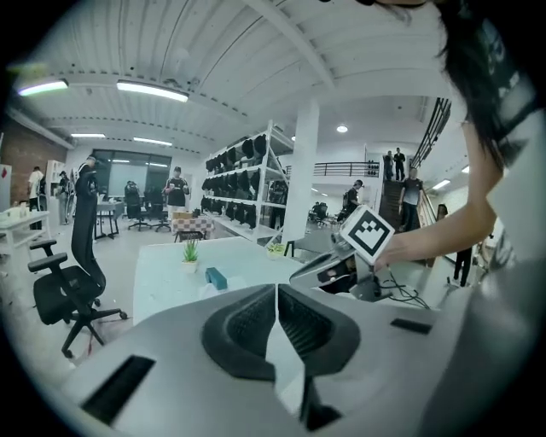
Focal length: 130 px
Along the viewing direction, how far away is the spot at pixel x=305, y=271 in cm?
About 22.3 cm
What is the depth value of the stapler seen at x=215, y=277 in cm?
About 31.9 cm
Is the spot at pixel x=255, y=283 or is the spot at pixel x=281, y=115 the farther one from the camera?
The spot at pixel x=281, y=115
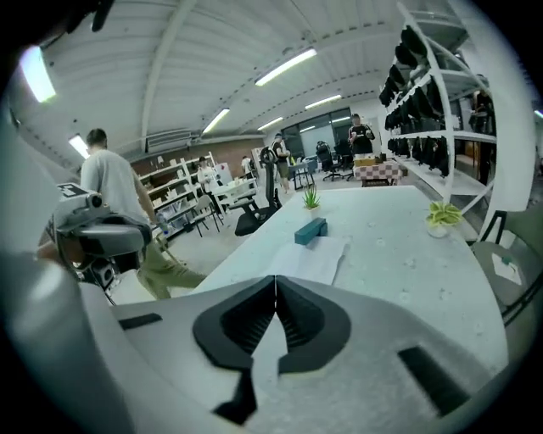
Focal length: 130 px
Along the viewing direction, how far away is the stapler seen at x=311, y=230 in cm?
About 29.5 cm
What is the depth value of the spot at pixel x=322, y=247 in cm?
About 30.4 cm
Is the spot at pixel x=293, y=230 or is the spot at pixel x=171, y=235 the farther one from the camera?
The spot at pixel x=171, y=235
